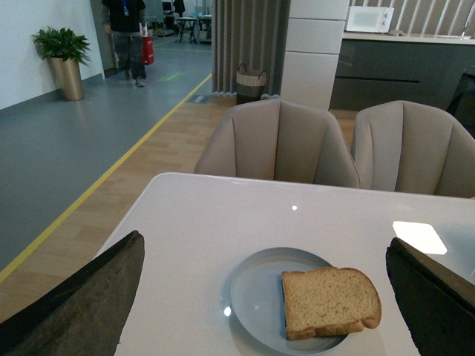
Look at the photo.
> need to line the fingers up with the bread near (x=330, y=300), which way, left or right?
Right
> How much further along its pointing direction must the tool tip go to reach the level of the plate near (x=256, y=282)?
0.271 meters
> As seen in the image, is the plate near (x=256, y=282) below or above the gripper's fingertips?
Below
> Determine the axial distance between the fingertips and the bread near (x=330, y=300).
0.209 meters
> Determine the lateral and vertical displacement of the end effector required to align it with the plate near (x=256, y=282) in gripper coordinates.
Right 0.025 meters and down 0.327 meters
